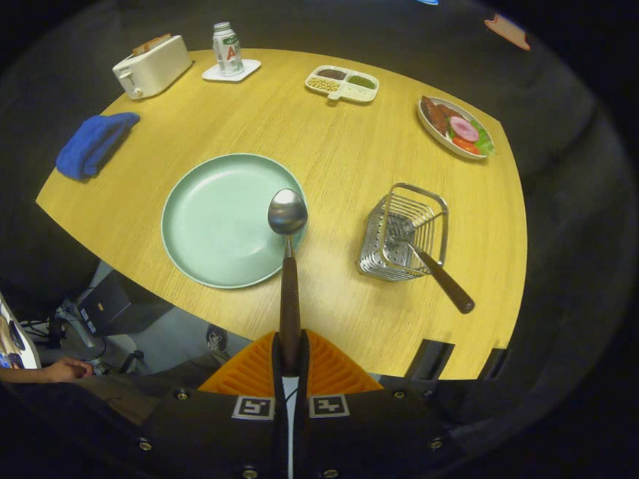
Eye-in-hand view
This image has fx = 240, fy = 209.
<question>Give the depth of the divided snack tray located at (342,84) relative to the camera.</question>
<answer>It's 423 mm away.</answer>
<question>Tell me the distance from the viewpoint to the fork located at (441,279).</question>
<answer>It's about 191 mm away.</answer>
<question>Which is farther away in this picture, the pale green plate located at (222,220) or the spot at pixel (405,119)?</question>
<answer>The spot at pixel (405,119) is more distant.</answer>
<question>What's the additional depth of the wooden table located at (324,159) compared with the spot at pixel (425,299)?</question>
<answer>Around 60 mm deeper.</answer>
